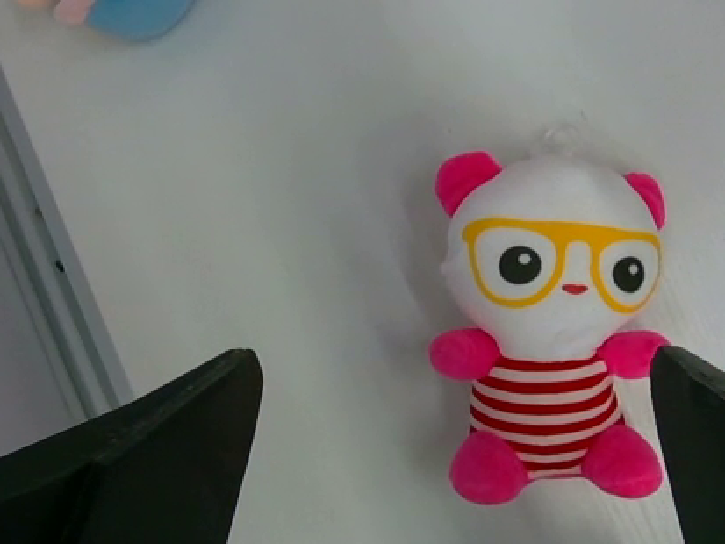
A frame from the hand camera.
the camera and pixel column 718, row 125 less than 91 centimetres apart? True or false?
true

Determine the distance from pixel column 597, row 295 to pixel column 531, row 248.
44 millimetres

